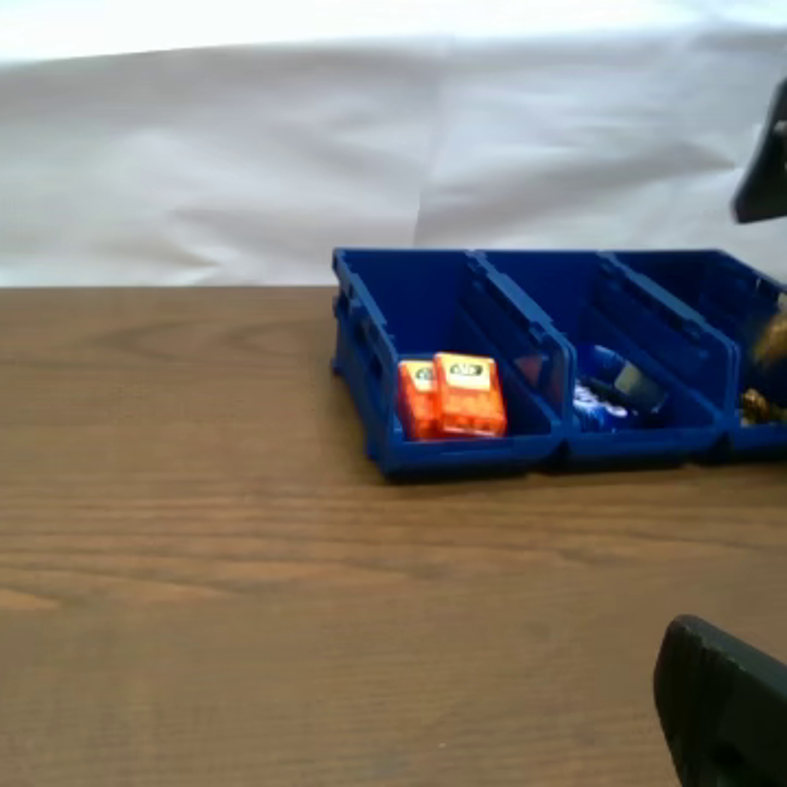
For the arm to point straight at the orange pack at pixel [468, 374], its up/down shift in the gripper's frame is 9.7 cm down.
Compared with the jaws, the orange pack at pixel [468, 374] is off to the right.
